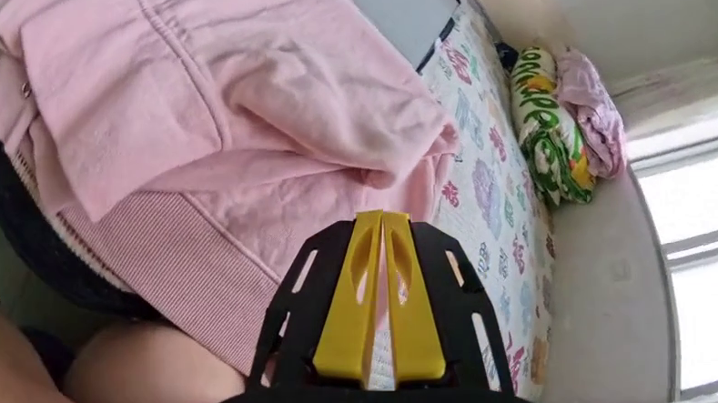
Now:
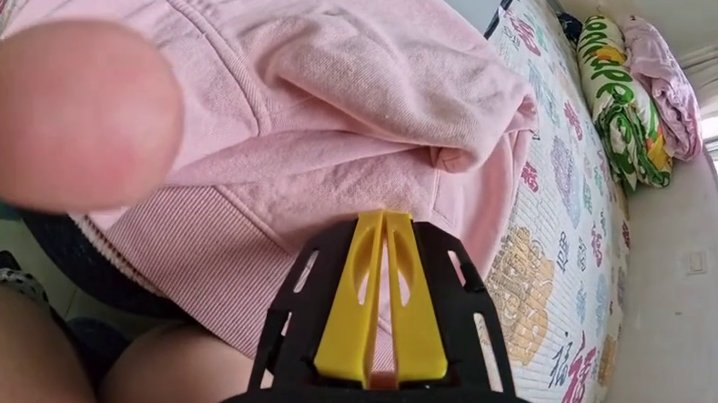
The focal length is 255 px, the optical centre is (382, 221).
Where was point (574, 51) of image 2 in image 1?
[507, 79]
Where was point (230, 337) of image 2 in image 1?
[194, 330]
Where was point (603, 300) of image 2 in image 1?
[528, 304]
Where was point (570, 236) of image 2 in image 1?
[490, 247]
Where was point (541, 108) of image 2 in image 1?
[466, 133]
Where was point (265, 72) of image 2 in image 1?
[229, 98]
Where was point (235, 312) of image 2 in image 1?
[194, 305]
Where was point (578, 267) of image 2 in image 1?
[500, 274]
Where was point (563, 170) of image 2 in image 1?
[484, 188]
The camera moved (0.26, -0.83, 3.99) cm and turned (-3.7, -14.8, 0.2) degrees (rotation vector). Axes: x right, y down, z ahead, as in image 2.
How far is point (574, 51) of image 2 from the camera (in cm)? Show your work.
In image 1: (507, 79)
Lens distortion: too large to triangulate
Depth ≈ 105.1 cm
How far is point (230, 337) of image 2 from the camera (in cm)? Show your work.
In image 1: (194, 330)
Lens distortion: too large to triangulate
Depth ≈ 14.0 cm
